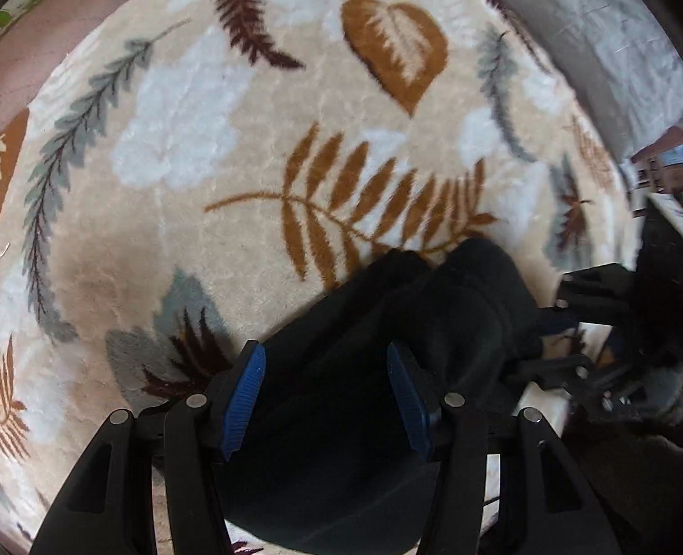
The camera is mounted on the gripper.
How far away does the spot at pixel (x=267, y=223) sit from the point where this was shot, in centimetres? 14.6 centimetres.
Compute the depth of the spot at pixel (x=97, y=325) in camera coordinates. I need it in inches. 4.5 inches.
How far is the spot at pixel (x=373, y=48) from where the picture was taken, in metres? 0.165 metres.
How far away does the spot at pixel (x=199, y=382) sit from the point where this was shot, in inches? 5.3 inches.
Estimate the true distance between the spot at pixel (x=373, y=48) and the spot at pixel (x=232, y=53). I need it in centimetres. 10.9 centimetres.
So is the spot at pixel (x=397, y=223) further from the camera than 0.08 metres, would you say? Yes.
